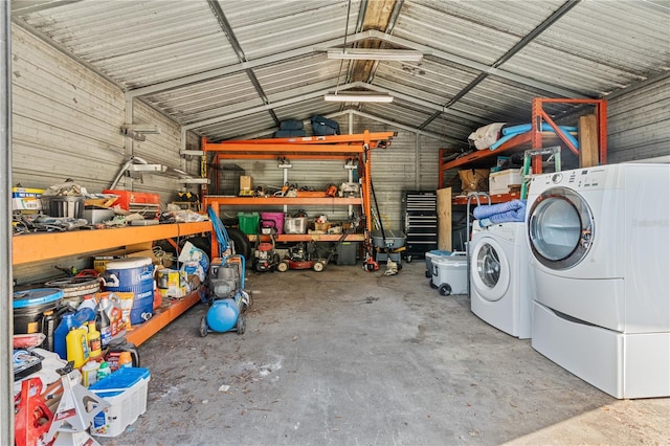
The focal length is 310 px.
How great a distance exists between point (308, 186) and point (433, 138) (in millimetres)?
3474

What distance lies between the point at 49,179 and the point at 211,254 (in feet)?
6.90

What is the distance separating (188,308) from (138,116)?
2.88 metres

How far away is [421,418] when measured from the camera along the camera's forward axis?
1.75m

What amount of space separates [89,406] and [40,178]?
2415mm

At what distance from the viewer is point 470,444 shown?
1.55m

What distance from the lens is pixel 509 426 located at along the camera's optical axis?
1.69 metres

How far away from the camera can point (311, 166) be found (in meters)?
7.70

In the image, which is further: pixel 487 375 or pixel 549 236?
pixel 549 236

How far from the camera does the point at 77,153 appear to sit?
331 cm

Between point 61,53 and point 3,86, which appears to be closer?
point 3,86

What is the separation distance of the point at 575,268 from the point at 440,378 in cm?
120

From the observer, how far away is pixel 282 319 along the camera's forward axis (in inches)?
131

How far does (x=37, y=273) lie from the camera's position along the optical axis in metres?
2.82

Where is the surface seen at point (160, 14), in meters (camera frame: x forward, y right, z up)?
(2.91, -1.63, 1.96)

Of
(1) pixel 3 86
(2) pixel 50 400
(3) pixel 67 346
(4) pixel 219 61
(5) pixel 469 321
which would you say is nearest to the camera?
(1) pixel 3 86

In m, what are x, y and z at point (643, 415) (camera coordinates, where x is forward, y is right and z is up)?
(1.80, 1.78, -1.11)

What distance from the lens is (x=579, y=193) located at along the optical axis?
2148 mm

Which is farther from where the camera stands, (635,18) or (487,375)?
(635,18)

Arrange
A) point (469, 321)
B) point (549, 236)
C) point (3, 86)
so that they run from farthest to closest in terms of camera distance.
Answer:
point (469, 321), point (549, 236), point (3, 86)

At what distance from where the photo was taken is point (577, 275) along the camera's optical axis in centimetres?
212

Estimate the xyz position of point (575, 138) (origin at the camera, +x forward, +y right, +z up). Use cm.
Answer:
(447, 345, 121)

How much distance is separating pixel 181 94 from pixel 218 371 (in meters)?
4.18
